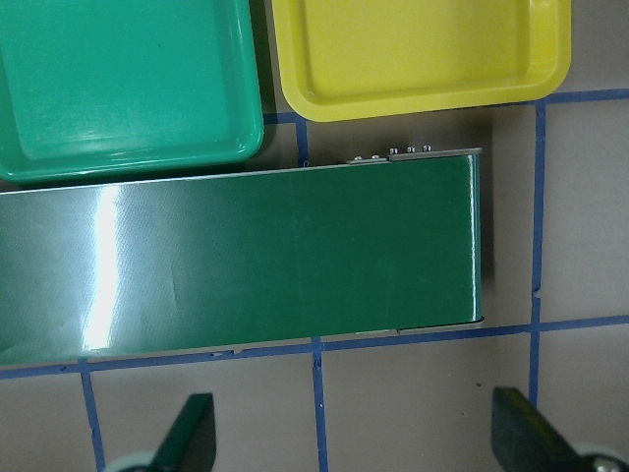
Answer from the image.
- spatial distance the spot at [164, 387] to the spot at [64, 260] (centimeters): 18
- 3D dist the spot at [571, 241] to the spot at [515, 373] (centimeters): 16
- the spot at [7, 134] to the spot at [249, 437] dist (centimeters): 39
